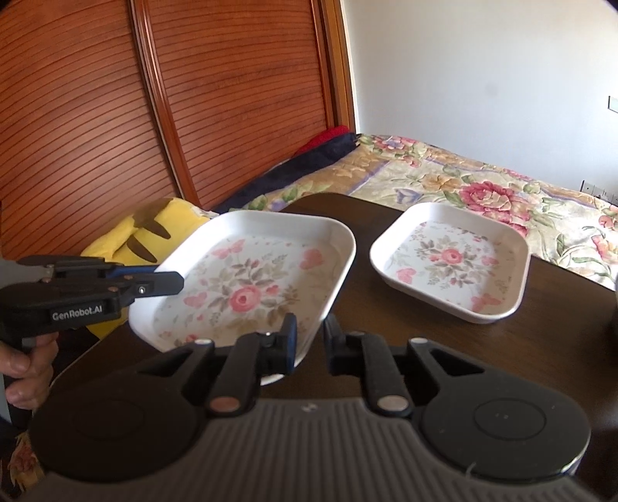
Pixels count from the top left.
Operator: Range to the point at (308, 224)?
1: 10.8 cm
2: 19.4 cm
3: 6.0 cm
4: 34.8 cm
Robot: 2
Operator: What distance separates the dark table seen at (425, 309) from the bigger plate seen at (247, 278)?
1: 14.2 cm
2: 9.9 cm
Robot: 1
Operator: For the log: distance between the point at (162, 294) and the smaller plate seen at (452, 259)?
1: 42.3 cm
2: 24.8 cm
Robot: 2
